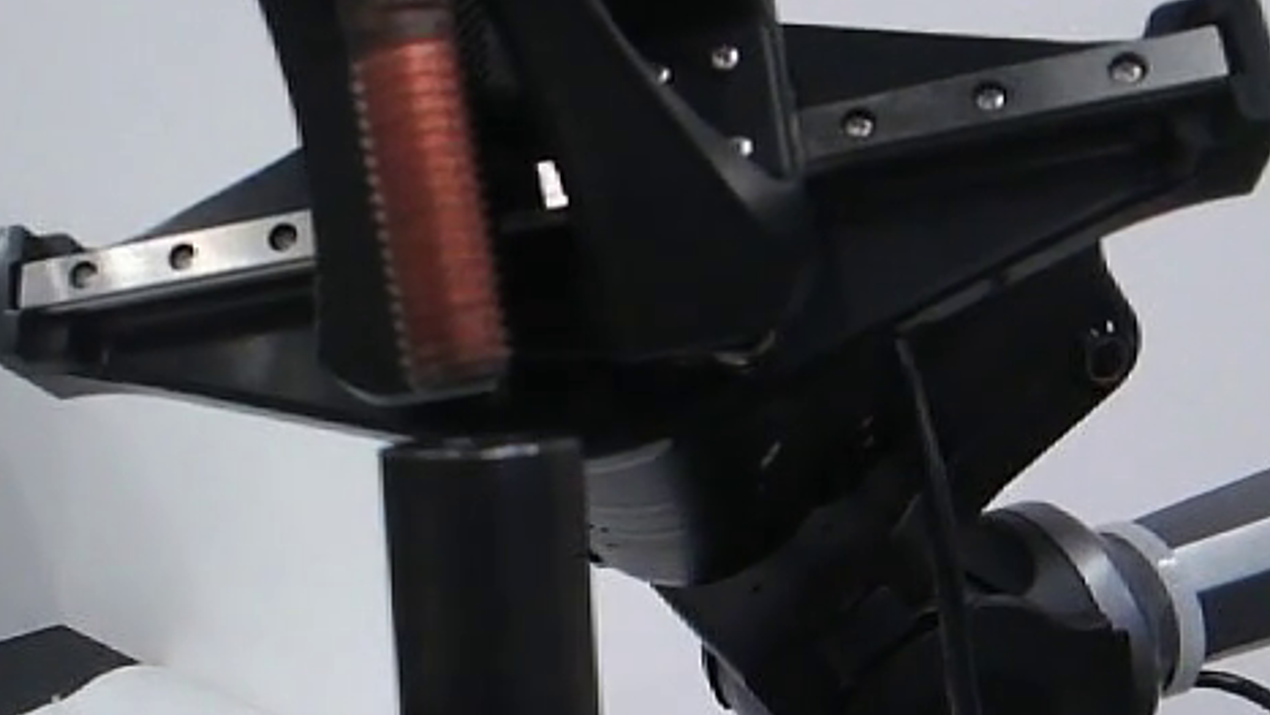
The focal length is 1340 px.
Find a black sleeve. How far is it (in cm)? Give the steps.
Pixel: (488, 596)
Endpoints: (396, 653), (594, 640)
Span in the image = √((594 - 396)² + (653 - 640)²) = 198 px
True span ≈ 1.7 cm
Depth = focal length · true span / span in the image = 1340 · 1.7 / 198 = 11.5 cm
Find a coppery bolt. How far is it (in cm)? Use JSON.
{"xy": [420, 175], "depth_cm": 11.5}
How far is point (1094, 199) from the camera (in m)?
0.162
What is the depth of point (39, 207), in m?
0.782
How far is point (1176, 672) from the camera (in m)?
0.266
